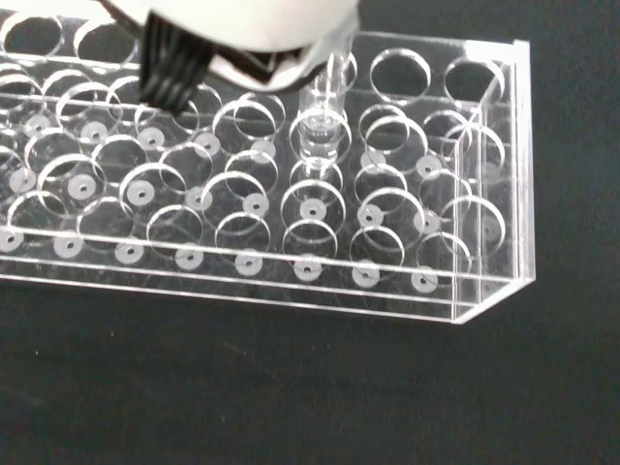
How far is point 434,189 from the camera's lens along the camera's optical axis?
0.839 feet

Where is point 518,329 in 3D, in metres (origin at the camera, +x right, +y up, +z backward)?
(0.084, -0.039, -0.241)

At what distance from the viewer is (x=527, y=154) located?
181 mm

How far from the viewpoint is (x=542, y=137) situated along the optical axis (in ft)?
0.89

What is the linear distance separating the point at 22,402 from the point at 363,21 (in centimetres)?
22.1

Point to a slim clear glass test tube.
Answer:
[324,114]

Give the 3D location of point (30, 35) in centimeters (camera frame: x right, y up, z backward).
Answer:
(-13.0, 9.1, -27.4)

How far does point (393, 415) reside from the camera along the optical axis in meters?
0.23

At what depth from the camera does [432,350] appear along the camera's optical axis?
0.24 metres

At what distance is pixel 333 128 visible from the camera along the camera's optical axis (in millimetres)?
221

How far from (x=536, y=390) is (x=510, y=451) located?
2.6 cm

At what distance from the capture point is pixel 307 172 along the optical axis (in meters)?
0.26

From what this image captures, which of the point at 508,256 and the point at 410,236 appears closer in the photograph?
the point at 508,256

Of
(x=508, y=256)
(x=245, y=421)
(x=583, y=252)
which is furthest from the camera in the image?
(x=583, y=252)

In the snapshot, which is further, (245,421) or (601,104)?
(601,104)

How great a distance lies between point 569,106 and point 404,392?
0.502 ft

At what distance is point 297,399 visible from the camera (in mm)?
229

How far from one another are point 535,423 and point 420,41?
150 mm
